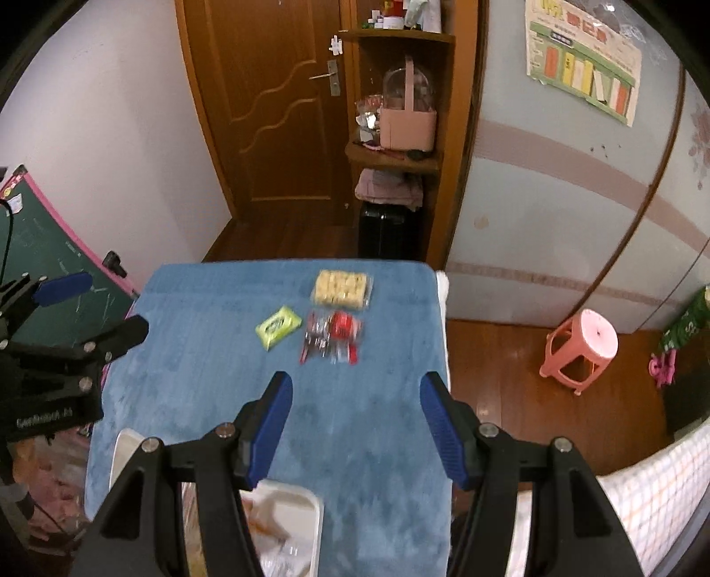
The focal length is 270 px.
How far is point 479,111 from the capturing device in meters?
0.48

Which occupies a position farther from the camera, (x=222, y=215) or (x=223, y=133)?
(x=222, y=215)

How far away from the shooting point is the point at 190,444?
0.07 m

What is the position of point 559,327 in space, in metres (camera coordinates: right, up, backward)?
(0.954, -0.104, -1.004)

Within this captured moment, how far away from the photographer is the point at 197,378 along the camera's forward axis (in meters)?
0.39

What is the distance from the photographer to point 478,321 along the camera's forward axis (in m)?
1.19

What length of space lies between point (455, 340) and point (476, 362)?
140 mm

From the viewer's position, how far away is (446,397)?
94mm

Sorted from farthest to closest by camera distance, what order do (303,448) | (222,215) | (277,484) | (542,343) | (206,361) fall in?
1. (222,215)
2. (542,343)
3. (206,361)
4. (303,448)
5. (277,484)

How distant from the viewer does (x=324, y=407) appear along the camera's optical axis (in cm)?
36.0

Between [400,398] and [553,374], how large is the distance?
3.341 feet

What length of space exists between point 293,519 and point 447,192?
80.5 cm

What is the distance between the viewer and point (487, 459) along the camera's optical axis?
6.3 cm

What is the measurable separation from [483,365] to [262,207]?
1542mm

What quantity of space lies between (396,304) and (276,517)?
1.253 feet

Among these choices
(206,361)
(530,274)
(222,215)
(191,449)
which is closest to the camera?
(191,449)

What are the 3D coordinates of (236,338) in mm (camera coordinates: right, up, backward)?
(-205, -57, -431)

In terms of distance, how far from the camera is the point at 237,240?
1.60 metres

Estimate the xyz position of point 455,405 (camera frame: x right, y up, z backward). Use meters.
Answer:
(0.036, -0.036, -0.088)

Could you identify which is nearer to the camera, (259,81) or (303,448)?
(303,448)

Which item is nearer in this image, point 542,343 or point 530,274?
point 530,274

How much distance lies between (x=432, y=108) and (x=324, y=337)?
29.43 inches

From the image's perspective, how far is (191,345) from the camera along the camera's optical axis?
42.4cm

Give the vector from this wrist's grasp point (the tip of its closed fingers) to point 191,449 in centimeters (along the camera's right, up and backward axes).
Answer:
(-5.4, -1.0, 6.3)

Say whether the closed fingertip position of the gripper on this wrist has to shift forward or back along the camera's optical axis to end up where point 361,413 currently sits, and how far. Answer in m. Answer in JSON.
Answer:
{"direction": "forward", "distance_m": 0.224}

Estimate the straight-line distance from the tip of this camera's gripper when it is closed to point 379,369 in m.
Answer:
0.27

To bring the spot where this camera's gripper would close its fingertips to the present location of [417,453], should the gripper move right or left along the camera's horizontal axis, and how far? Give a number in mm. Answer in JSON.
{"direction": "right", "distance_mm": 80}
